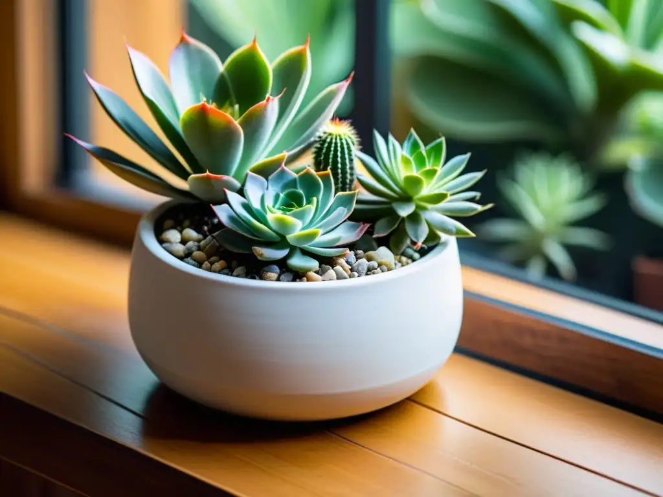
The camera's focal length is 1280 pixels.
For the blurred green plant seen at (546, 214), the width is 11.5 cm.
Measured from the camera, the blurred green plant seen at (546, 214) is 119.6 cm away.
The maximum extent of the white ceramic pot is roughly 16.2 cm.
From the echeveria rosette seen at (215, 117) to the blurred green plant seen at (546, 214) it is 61.1 cm.
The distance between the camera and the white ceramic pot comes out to 62.8 cm.
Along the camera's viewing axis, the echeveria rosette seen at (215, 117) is 64.3 cm out.
